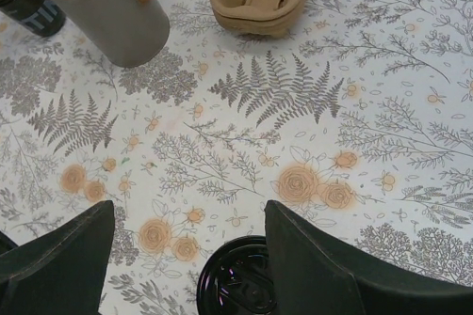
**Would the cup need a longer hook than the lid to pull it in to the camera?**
Yes

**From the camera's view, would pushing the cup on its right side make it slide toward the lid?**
No

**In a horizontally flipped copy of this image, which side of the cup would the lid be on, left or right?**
Left

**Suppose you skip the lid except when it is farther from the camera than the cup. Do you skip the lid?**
Yes

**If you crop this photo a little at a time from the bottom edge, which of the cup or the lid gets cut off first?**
The lid

